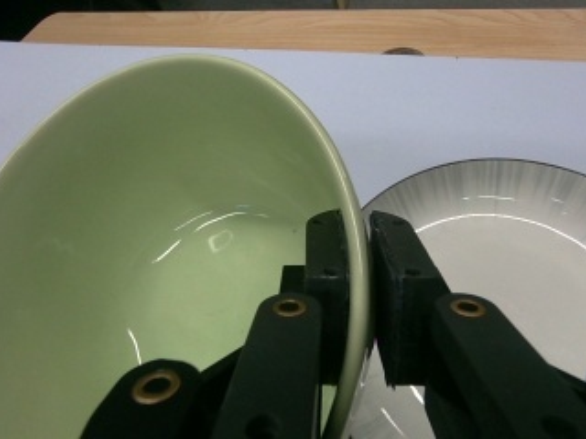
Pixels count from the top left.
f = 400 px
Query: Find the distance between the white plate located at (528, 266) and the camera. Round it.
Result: 0.20 m
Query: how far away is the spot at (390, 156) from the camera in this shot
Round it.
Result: 0.27 m
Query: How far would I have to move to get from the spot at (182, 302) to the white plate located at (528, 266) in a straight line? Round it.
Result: 0.18 m
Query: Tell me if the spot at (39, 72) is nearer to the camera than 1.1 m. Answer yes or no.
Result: yes
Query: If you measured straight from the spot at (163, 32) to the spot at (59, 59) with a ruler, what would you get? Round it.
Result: 0.12 m
